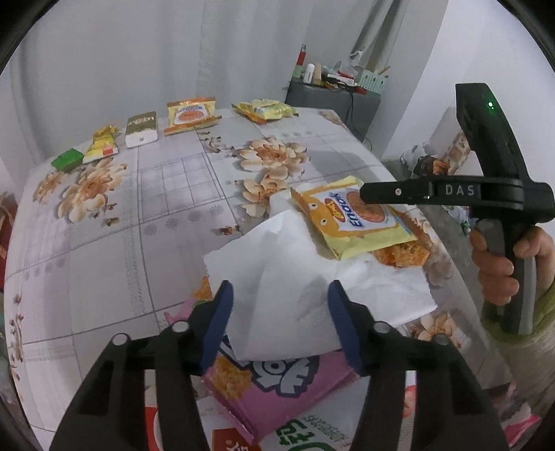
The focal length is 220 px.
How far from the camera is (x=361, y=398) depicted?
3.12 inches

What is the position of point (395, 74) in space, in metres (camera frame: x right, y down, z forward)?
(0.716, -0.931, 0.916)

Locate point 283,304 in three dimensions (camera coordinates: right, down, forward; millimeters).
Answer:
(3, 42, 108)

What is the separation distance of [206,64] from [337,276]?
3.063ft

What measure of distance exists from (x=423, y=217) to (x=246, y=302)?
0.29m

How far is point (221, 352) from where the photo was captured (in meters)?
0.10

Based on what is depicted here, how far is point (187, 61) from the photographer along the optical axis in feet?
2.02

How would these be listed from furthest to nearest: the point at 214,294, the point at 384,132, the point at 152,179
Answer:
the point at 384,132, the point at 152,179, the point at 214,294

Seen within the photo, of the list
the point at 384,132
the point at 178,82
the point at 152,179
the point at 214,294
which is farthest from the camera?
the point at 384,132

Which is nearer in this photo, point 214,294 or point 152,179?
point 214,294

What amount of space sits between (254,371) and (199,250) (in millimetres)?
125

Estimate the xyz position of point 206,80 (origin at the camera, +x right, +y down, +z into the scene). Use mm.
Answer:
(-294, -611, 719)

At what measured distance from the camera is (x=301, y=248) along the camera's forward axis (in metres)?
0.13

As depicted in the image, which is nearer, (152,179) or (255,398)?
(255,398)

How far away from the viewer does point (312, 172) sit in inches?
11.19

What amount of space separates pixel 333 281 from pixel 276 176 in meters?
0.18

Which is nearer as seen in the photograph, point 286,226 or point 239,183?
point 286,226

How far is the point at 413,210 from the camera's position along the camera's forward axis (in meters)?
0.28

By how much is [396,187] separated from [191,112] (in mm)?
338

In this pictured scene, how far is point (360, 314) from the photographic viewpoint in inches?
3.21

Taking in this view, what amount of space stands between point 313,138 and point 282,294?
0.30 meters

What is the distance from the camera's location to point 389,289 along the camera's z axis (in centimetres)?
11.9

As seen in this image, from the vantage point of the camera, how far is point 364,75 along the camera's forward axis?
0.91 m
